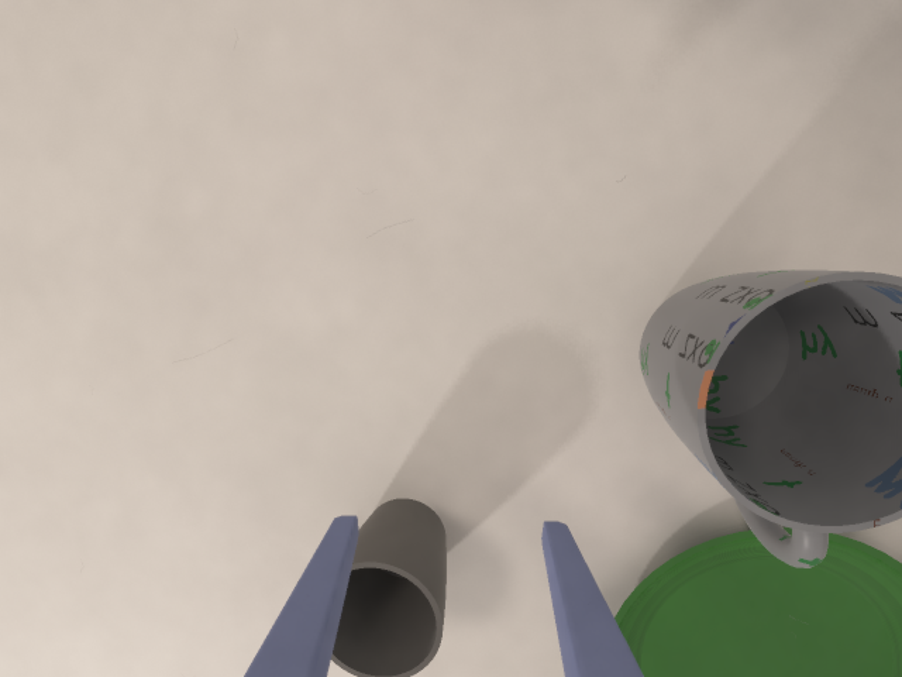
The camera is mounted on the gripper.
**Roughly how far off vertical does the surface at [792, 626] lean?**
roughly 90°

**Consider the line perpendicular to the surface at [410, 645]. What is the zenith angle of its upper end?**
roughly 87°

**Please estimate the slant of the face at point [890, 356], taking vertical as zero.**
roughly 2°

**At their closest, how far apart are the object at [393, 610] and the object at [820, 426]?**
roughly 4.4 inches

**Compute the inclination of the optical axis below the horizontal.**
roughly 79°

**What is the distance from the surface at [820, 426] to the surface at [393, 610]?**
roughly 8.0 inches

